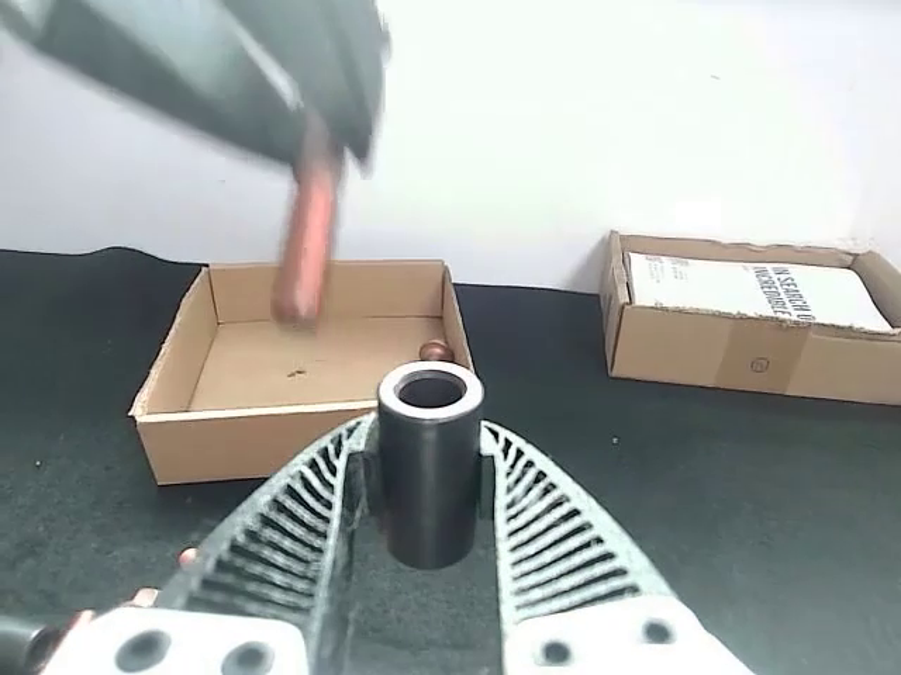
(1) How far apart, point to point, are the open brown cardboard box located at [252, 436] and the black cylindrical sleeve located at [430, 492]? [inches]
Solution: 7.9 inches
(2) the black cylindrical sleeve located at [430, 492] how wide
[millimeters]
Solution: 21 millimeters
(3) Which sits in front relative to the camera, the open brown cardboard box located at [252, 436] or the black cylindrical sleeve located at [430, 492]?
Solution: the black cylindrical sleeve
